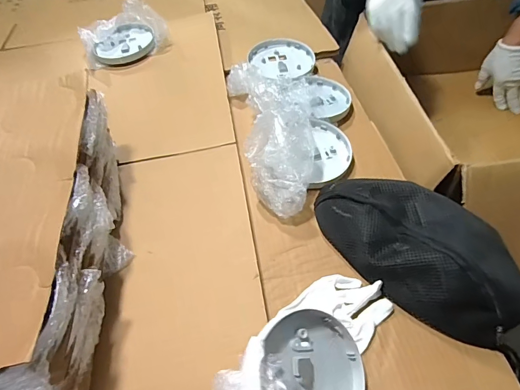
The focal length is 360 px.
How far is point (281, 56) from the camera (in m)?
0.763
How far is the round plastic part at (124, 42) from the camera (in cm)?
80.2
